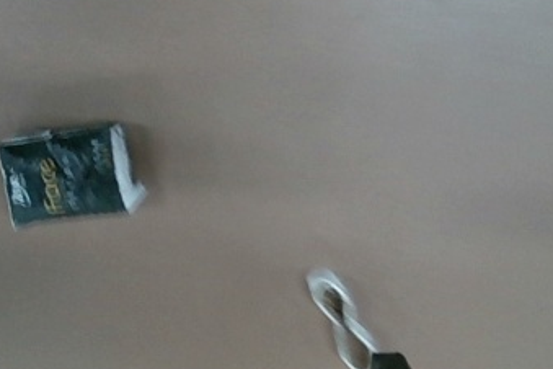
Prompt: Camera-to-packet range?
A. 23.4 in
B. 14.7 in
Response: B

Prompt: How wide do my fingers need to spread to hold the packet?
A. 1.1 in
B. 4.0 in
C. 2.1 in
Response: C

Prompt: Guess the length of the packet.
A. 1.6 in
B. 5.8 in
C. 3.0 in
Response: C

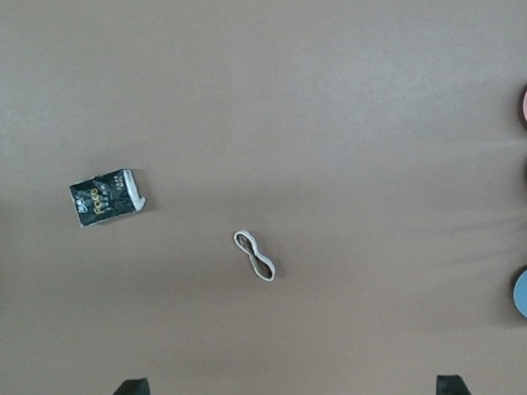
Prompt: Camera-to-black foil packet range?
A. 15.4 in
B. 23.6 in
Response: B

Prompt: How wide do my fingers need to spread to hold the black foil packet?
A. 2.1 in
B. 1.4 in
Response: A

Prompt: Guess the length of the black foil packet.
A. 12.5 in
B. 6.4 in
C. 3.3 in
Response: C

